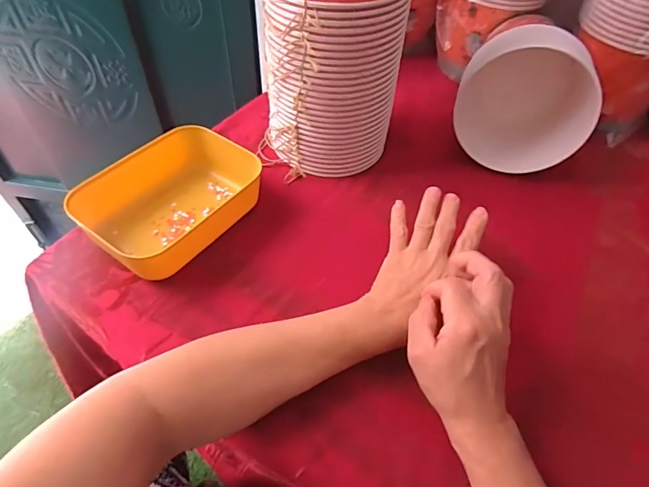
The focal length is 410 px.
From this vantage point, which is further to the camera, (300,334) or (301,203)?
(301,203)

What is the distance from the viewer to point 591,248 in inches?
19.58

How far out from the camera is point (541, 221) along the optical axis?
0.527 m

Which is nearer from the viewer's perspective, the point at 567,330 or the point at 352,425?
the point at 352,425

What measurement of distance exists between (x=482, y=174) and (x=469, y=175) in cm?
1.9

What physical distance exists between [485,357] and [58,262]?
0.444 m

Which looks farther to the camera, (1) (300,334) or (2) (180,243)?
(2) (180,243)

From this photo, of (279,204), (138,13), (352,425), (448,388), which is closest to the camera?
(448,388)

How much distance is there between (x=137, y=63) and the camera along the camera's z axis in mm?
724

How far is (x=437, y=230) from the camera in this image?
409 millimetres

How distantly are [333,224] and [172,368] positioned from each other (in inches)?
10.19

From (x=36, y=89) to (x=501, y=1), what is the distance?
859 millimetres

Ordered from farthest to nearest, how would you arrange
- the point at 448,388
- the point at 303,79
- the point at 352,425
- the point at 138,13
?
the point at 138,13
the point at 303,79
the point at 352,425
the point at 448,388

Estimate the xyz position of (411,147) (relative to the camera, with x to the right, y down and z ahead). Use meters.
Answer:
(0.130, -0.143, 0.604)

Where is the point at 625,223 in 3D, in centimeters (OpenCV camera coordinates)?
(39.3, -2.6, 53.0)

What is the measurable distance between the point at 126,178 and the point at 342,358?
13.00 inches

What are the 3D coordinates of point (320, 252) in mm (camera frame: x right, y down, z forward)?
(-5, 10, 471)

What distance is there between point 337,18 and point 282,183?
210 millimetres

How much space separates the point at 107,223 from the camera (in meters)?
0.467

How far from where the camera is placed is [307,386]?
0.343 m

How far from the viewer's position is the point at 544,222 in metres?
0.526

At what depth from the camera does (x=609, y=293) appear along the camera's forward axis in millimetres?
456

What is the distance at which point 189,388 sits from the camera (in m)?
0.301
